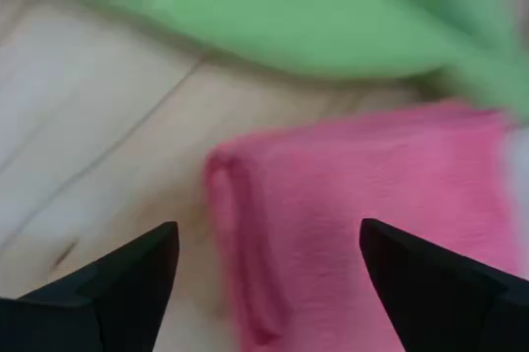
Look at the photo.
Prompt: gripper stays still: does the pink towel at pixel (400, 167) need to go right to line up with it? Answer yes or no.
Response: no

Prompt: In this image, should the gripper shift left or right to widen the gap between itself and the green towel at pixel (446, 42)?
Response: left

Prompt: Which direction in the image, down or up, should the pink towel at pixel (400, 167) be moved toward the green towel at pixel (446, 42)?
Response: up

